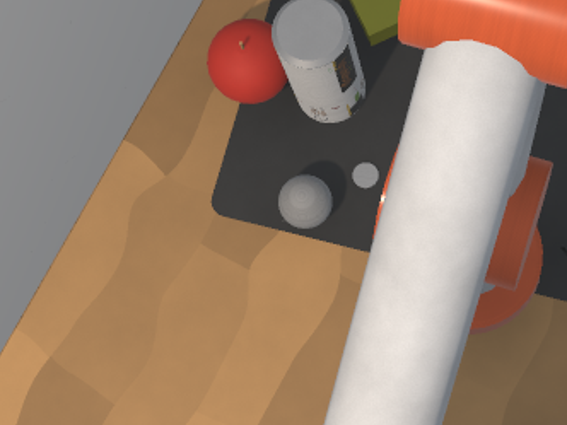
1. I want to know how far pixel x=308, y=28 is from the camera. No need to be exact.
924 mm
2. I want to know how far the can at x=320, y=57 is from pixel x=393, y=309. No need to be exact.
256 mm
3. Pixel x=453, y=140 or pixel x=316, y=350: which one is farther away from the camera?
pixel x=316, y=350
